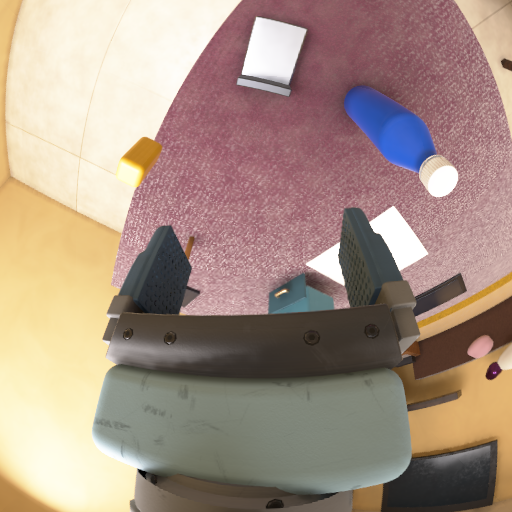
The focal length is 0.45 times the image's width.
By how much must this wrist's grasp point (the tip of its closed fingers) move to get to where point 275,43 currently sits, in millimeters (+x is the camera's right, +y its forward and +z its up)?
(24, 74, 266)

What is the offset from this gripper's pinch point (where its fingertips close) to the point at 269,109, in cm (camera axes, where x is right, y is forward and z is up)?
(1.9, 16.4, 21.1)

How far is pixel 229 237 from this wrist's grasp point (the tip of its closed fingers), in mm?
404

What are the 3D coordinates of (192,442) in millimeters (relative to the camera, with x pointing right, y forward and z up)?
(-16, 42, -46)

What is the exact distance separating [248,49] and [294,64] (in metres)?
0.065

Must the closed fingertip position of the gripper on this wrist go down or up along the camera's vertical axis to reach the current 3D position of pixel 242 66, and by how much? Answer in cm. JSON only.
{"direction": "up", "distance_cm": 25.5}

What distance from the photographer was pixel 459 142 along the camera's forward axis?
0.892ft

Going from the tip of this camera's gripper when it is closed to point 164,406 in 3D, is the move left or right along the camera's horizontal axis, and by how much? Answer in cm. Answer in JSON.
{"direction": "left", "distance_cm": 2.6}

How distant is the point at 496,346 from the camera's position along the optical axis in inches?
40.77

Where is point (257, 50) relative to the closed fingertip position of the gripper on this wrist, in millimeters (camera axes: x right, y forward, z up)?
(1, 84, 260)

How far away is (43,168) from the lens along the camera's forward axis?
3.501ft

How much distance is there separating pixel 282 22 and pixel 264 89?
0.104 m

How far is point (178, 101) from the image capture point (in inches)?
11.18

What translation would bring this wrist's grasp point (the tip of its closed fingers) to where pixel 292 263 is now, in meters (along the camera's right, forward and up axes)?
(0.094, 0.465, -0.028)

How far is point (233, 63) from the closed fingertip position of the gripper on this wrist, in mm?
283

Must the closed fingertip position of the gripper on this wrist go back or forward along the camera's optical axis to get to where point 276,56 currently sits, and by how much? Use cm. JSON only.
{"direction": "forward", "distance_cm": 8.9}

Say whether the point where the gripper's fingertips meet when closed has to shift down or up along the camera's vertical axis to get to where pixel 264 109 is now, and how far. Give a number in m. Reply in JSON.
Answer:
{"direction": "up", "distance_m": 0.212}

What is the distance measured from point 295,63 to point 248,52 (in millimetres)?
64

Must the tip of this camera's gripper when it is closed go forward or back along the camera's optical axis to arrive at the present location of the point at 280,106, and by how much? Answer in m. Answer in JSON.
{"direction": "forward", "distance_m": 0.159}

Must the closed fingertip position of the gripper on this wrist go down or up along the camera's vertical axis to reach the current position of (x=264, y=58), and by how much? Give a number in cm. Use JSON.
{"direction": "up", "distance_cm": 25.3}
